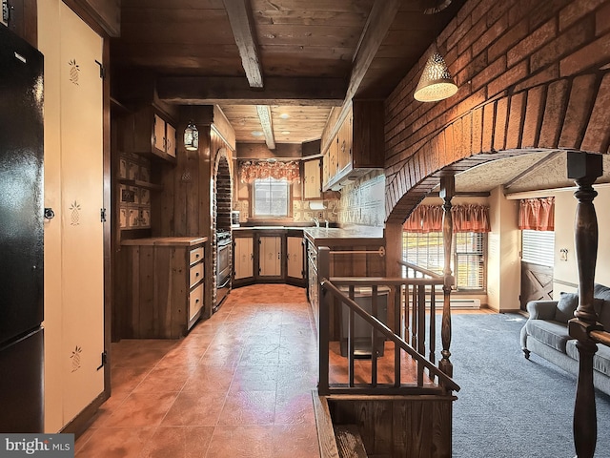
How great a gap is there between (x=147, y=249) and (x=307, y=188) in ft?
12.4

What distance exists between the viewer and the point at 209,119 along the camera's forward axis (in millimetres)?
3967

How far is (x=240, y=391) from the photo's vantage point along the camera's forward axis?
2.25m

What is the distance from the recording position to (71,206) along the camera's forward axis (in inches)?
67.3

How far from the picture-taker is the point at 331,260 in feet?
10.6

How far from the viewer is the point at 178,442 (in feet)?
5.75

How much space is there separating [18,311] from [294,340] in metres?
2.44

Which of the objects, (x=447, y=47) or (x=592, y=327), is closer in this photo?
(x=592, y=327)

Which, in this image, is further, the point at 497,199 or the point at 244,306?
the point at 497,199

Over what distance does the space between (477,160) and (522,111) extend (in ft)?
1.72

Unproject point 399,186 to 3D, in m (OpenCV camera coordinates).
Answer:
(0.79, -0.35, 2.73)

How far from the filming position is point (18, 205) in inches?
40.9

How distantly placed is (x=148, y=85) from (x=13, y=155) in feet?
8.07

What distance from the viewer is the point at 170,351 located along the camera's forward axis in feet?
9.77

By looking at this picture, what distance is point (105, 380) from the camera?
205cm

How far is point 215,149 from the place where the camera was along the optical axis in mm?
4273

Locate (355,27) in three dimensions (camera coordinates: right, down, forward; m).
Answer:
(0.37, -1.48, 2.41)

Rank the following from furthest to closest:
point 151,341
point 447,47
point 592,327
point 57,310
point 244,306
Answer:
point 244,306 > point 151,341 > point 447,47 > point 57,310 > point 592,327

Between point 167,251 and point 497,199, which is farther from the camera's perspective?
point 497,199

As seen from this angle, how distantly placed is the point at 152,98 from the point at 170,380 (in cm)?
249

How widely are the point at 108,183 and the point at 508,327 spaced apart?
579 centimetres

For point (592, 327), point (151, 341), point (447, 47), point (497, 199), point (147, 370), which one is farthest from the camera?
point (497, 199)

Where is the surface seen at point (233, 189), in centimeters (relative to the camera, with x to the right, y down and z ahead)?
(-138, -77, 641)
